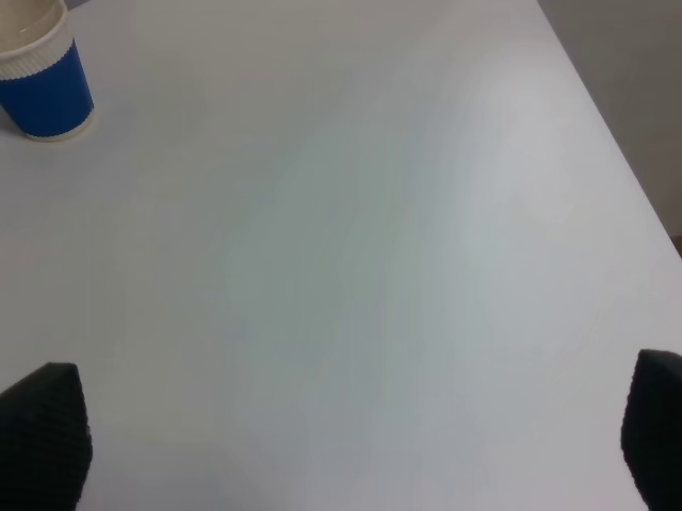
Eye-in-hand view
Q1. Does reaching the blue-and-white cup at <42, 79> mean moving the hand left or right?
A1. Left.

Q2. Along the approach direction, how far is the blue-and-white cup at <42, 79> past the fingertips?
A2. 347 millimeters.

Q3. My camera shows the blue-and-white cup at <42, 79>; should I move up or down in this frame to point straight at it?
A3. Up.

